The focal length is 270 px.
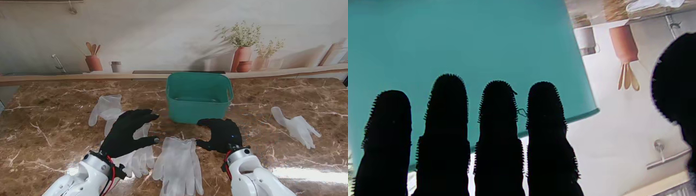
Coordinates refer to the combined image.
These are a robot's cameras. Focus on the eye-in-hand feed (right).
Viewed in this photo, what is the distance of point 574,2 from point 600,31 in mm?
355

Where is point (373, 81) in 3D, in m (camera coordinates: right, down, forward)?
(-0.114, -0.012, 0.194)

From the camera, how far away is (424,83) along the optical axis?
0.205 meters

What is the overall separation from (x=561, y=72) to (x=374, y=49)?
16.5 cm

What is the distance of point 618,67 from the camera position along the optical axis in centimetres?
73.4

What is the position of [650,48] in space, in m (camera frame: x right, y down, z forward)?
(0.357, -0.139, 0.774)

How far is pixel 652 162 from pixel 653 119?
0.371 ft

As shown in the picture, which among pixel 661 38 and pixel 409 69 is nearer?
pixel 409 69

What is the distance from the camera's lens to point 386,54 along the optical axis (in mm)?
198

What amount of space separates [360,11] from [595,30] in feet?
2.040

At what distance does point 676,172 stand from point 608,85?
29.8 cm

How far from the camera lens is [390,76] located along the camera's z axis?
0.646 ft

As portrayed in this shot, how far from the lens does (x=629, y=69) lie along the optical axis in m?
0.744

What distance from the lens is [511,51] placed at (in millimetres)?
240

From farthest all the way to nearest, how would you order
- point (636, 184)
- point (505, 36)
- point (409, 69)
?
point (636, 184)
point (505, 36)
point (409, 69)

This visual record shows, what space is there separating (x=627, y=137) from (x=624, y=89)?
125 mm

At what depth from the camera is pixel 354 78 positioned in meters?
0.195

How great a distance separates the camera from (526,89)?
0.241 meters

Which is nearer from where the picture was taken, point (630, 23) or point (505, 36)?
point (505, 36)

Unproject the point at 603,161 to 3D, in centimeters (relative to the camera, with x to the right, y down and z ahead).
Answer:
(20.4, 15.9, 68.7)

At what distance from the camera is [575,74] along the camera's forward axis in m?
0.269

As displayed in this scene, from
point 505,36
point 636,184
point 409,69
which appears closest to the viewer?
point 409,69

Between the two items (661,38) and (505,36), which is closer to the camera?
(505,36)
